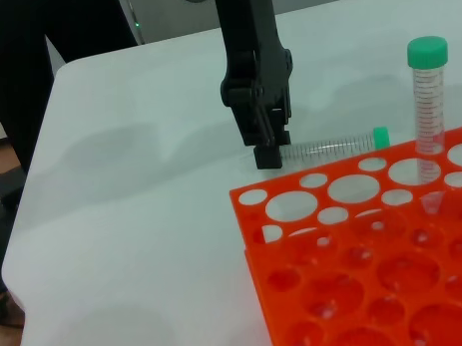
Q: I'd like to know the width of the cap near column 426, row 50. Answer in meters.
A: 0.022 m
